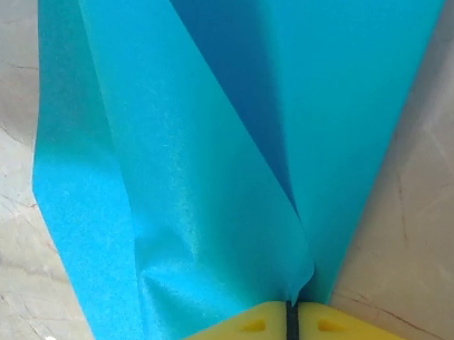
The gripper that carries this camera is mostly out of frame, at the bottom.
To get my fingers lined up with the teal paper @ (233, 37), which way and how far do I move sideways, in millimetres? 11 millimetres left
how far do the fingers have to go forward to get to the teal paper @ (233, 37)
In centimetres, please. 1 centimetre
